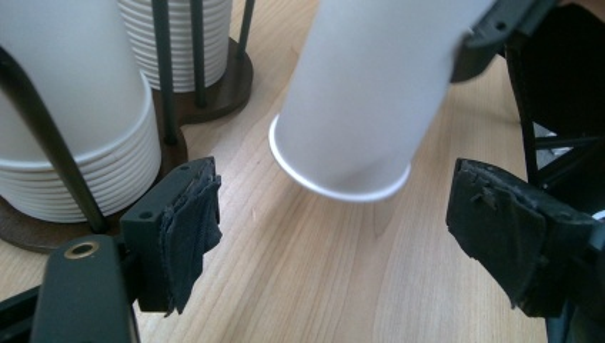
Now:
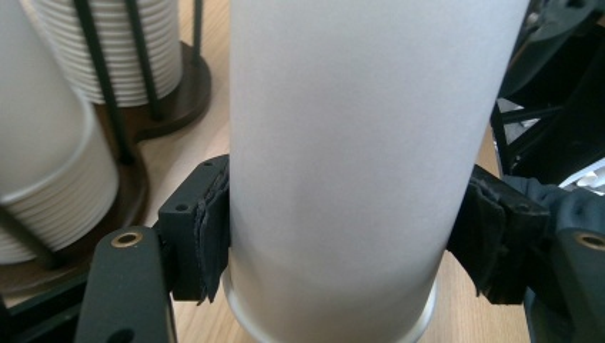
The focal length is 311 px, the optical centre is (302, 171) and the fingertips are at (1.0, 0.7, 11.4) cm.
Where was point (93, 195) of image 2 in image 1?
[142, 168]
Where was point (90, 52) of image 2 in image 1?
[156, 42]
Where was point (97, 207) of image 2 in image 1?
[143, 180]
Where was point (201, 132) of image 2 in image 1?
[240, 122]
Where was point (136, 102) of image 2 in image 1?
[186, 88]
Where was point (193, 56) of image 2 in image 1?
[238, 51]
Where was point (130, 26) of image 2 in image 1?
[191, 16]
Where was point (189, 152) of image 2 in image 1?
[226, 140]
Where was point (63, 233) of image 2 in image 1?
[114, 200]
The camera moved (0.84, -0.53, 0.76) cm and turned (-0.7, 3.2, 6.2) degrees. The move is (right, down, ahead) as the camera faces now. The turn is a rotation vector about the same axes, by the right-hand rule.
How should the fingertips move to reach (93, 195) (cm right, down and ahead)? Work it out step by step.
Match in image 1: (142, 168)
Lens distortion: small
With the camera's turn undone = (142, 168) rotated by (0.7, -3.2, -6.2) degrees = (120, 183)
Parallax in x = 120 - 93 = 27 px
Pixels from centre = 120 - 302 = -182 px
Depth = (focal length * move right - pixels from centre * move ahead) / parallax = (311 * 0.84 - (-182) * 0.76) / 27 = (261.24 - (-138.32)) / 27 = 399.56 / 27 = 14.8 cm
Right of the camera ~ -10.1 cm
Down from the camera ~ 1.1 cm
From the fingertips = (right, down, depth) - fingertips = (-10.1, 1.1, 14.8) - (1.0, 0.7, 11.4) = (-11.1, 0.4, 3.4) cm
Between the fingers? no
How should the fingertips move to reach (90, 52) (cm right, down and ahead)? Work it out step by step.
Match in image 1: (156, 42)
Lens distortion: small
With the camera's turn undone = (156, 42) rotated by (0.7, -3.2, -6.2) degrees = (120, 52)
Parallax in x = 120 - 90 = 30 px
Pixels from centre = 120 - 302 = -182 px
Depth = (focal length * move right - pixels from centre * move ahead) / parallax = (311 * 0.84 - (-182) * 0.76) / 30 = (261.24 - (-138.32)) / 30 = 399.56 / 30 = 13.3 cm
Right of the camera ~ -9.2 cm
Down from the camera ~ -5.2 cm
From the fingertips = (right, down, depth) - fingertips = (-9.2, -5.2, 13.3) - (1.0, 0.7, 11.4) = (-10.2, -5.9, 1.9) cm
Between the fingers? no
